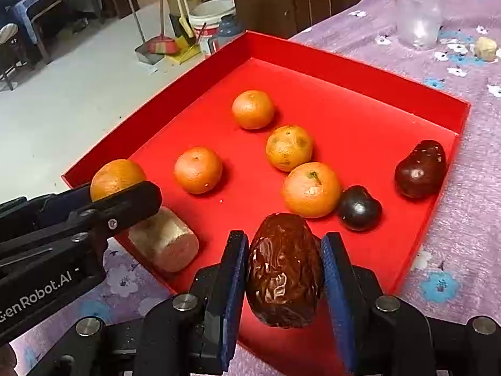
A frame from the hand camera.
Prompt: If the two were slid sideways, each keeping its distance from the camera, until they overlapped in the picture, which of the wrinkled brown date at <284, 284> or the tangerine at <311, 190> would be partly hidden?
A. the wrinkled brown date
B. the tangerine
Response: B

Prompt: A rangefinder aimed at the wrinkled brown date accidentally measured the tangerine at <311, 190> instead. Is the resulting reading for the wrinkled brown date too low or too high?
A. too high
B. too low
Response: A

